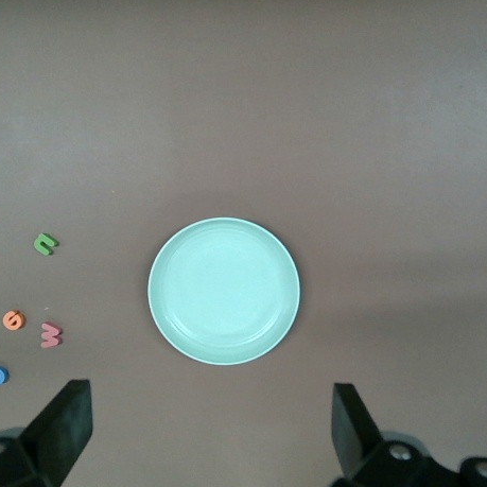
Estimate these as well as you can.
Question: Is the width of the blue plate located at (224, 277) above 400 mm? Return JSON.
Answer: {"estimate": false}

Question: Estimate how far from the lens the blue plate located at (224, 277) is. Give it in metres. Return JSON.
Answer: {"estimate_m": 0.556}

